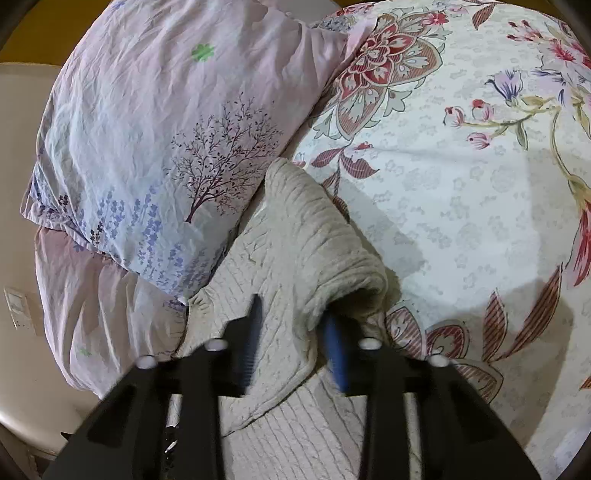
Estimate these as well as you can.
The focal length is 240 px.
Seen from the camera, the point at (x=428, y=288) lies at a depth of 10.7 centimeters.
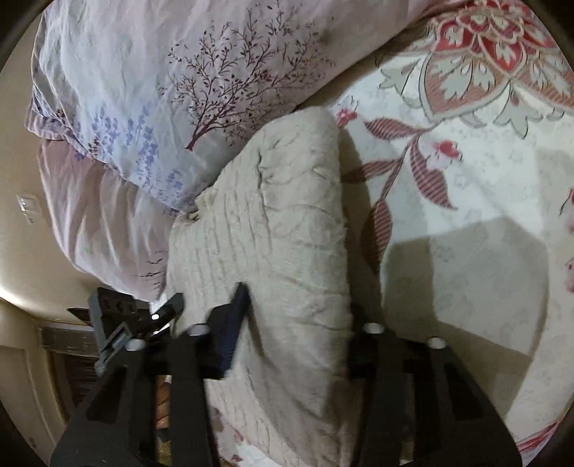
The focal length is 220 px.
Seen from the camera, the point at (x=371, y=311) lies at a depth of 10.8 centimeters.
